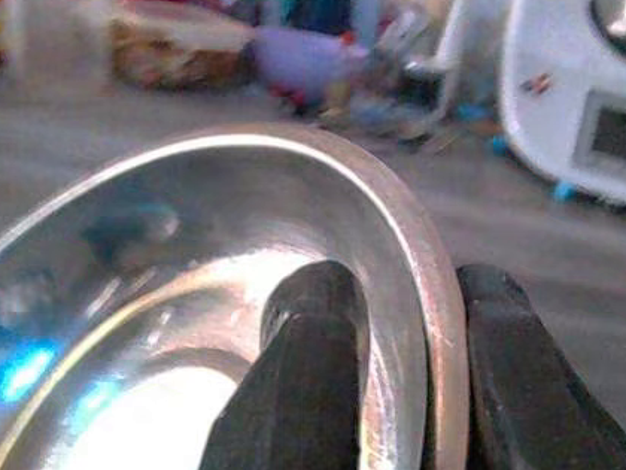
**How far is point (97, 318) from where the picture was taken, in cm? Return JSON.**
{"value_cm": 17.5}

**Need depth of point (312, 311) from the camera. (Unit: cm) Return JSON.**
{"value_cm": 7.9}

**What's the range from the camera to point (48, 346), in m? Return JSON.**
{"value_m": 0.175}

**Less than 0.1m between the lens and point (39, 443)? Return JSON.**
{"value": false}

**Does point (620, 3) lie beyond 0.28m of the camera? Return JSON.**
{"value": true}

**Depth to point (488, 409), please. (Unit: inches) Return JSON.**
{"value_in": 2.5}

